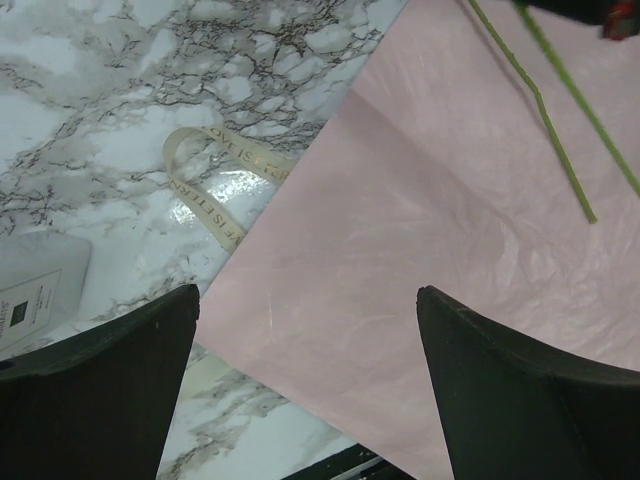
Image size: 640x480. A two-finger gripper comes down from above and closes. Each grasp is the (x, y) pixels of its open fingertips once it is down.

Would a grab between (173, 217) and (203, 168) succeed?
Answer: Yes

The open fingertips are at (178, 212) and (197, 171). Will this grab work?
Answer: Yes

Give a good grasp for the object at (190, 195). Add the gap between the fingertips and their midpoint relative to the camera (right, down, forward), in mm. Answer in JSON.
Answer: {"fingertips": [[183, 211], [200, 176]], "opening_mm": 34, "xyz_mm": [-115, -45, 344]}

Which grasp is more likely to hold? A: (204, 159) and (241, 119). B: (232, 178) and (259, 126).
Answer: A

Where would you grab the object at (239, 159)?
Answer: [[209, 164], [234, 115]]

